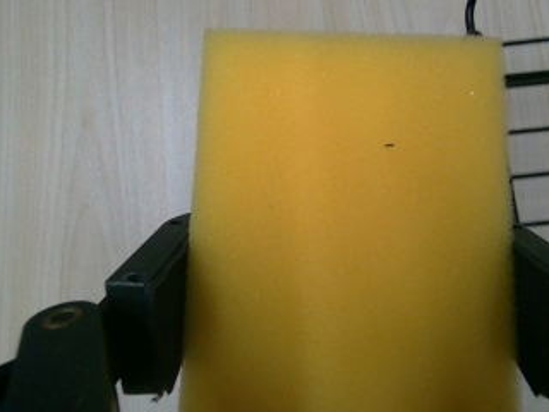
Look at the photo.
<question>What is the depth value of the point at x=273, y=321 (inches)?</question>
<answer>Estimated at 2.9 inches.</answer>
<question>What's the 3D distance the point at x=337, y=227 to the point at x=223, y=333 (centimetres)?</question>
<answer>Close to 3.1 centimetres.</answer>
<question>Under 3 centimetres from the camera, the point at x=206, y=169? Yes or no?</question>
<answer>No.</answer>
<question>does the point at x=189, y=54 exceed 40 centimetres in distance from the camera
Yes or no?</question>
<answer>No.</answer>
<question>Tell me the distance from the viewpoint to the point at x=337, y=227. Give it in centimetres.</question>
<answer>7.5 centimetres.</answer>
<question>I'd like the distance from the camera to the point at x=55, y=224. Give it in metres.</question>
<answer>The point at x=55, y=224 sits about 0.179 metres away.</answer>
